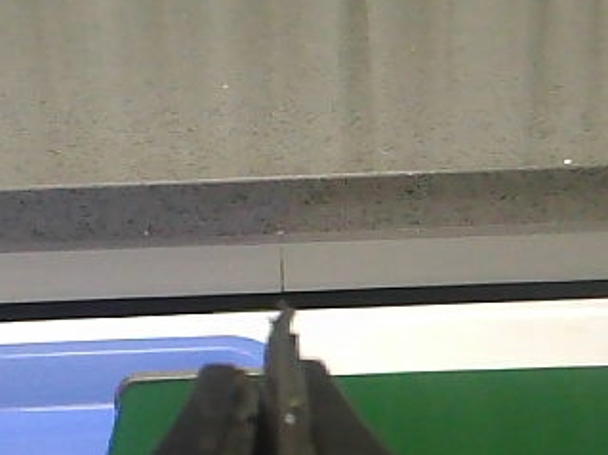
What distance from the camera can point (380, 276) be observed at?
61.7 cm

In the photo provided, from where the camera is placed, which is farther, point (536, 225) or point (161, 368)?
point (536, 225)

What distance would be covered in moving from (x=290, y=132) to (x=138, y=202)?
12.7cm

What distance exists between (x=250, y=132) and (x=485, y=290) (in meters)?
0.191

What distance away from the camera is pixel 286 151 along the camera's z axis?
611 mm

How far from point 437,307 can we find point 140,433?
28.0 centimetres

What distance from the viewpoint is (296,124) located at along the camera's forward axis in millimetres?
660

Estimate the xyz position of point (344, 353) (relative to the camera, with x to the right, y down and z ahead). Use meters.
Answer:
(0.025, 0.078, 0.580)

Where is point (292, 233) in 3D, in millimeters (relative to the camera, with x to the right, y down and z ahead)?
(-7, 4, 593)

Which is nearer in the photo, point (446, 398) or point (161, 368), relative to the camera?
point (446, 398)

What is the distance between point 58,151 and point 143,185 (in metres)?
0.087

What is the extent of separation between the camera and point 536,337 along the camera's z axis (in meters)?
0.585

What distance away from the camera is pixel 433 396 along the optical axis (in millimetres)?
416

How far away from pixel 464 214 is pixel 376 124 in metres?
0.116

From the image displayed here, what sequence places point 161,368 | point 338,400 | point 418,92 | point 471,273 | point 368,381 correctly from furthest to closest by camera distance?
point 418,92
point 471,273
point 161,368
point 368,381
point 338,400

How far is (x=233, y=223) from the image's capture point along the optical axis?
0.586 metres

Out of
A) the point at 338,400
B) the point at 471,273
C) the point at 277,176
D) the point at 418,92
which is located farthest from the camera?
the point at 418,92

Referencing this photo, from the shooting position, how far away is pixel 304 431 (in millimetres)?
97

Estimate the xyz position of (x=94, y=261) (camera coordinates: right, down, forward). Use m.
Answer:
(-0.135, 0.022, 0.598)

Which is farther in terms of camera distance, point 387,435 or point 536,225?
point 536,225

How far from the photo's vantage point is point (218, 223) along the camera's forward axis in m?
0.585

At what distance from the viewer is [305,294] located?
0.624 meters

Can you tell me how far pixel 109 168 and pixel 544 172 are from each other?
271 millimetres
